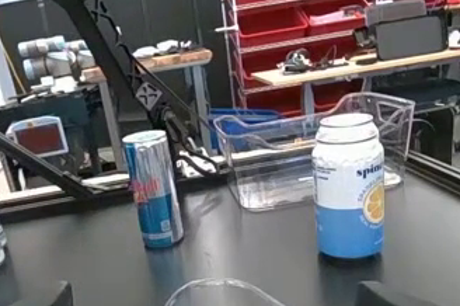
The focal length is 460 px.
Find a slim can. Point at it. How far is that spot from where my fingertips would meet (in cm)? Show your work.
Where the fingertips would meet: pixel (215, 296), depth ≈ 10.9 cm
Slim can: pixel (150, 167), depth ≈ 53.5 cm
Ahead = object depth − fingertip depth = 53.5 − 10.9 = 42.6 cm
Right of the fingertips ≈ -3.4 cm
Down from the fingertips ≈ -7.8 cm
Distance = √(ahead² + right² + down²) = √(42.6² + (-3.4)² + (-7.8)²) = 43.4 cm
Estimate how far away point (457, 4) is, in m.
2.687
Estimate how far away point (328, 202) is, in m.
0.439
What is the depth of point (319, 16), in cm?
312.0
